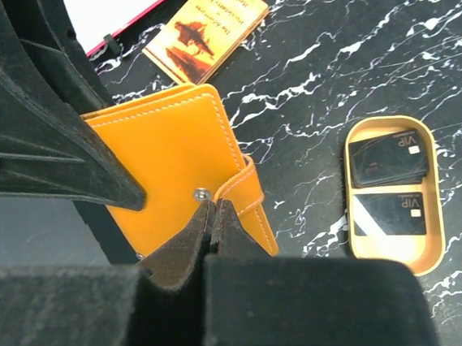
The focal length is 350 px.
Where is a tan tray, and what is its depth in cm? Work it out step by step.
Location: (418, 251)
Edges: (348, 199), (438, 193)
Size in pixels = sqrt((438 - 348)^2 + (199 - 193)^2) = 90 px
Actual size ≈ 10.4 cm
Distance from the camera = focal length * actual size / size in pixels = 350 * 10.4 / 90 = 40.4 cm
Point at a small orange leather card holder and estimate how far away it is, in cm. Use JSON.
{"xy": [165, 131], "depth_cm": 15.5}
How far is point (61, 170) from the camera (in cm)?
16.7
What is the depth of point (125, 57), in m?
0.579
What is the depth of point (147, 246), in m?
0.196
